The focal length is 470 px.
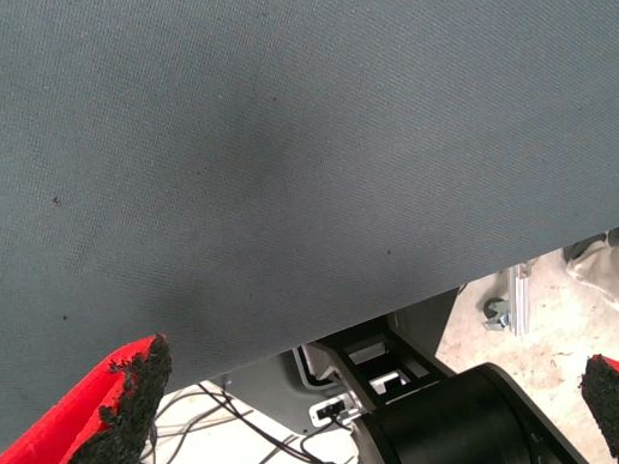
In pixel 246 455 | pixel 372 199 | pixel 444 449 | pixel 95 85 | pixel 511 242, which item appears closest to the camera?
pixel 95 85

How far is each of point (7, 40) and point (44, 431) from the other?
10.4 cm

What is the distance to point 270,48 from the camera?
5.61 inches

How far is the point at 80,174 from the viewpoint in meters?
0.14

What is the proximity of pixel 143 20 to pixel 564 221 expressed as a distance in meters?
0.18

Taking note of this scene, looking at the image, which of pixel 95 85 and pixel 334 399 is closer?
pixel 95 85

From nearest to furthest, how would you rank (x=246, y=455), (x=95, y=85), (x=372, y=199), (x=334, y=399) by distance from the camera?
(x=95, y=85) → (x=372, y=199) → (x=334, y=399) → (x=246, y=455)

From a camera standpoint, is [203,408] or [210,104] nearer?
[210,104]

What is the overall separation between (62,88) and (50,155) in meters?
0.02

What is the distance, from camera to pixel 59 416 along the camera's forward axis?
7.1 cm

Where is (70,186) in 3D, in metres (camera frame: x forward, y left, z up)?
(0.140, 0.070, 0.013)

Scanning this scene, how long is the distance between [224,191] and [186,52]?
0.04 metres

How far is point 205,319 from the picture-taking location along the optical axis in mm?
166

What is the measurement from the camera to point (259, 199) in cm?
15.7

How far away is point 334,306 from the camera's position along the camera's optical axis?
0.18m

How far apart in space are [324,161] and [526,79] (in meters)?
0.08

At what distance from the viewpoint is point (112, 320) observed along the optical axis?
157 millimetres

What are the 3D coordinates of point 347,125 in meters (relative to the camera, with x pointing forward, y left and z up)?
(0.157, -0.013, 0.036)

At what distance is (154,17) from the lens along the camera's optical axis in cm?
13.2

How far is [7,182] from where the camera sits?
0.444 ft

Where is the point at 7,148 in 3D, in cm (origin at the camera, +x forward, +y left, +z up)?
(13.3, 8.3, 2.3)

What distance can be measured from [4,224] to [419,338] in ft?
3.07
